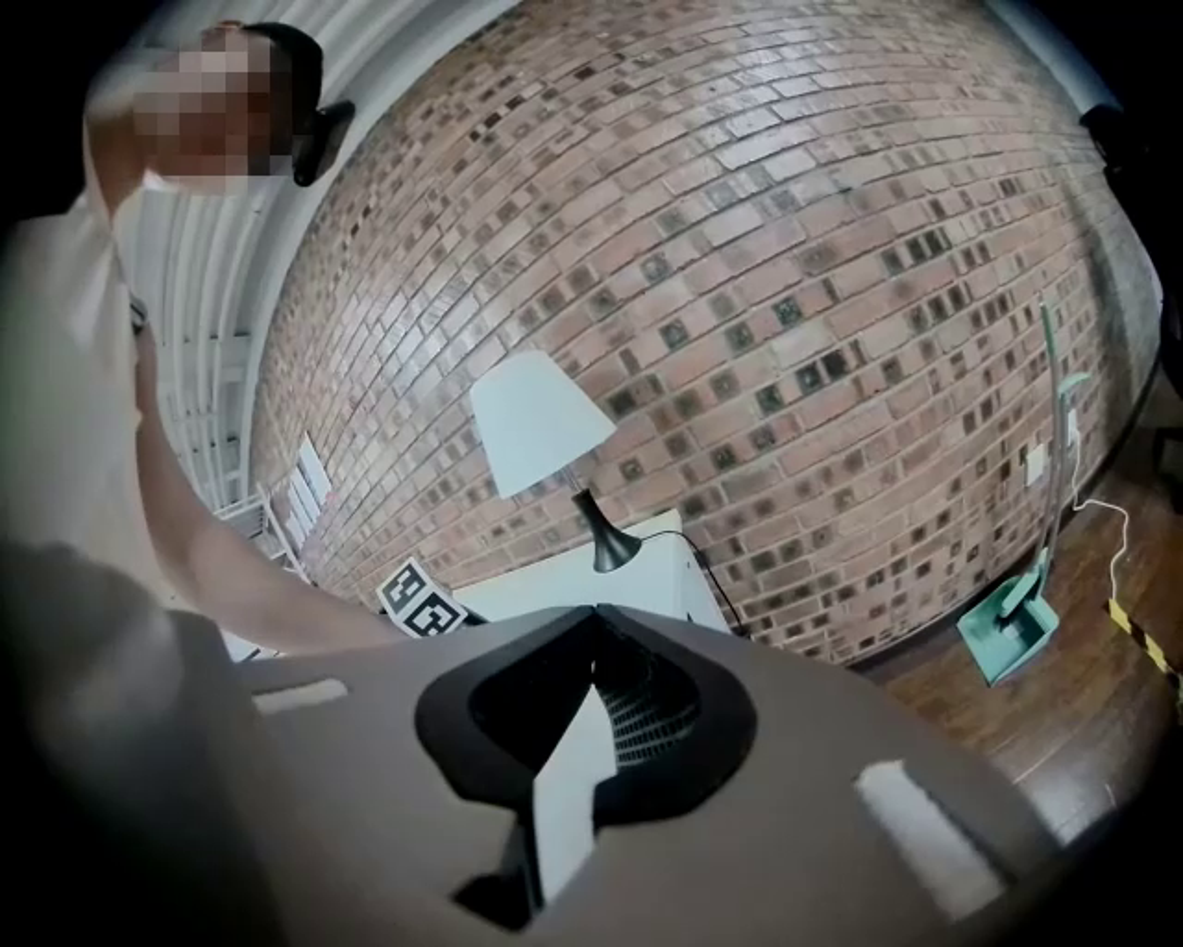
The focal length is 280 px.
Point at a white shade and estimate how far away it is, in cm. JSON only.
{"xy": [536, 418], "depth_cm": 35.7}
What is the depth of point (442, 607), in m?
0.284
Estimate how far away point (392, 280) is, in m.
0.572
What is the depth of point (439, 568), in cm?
84.2
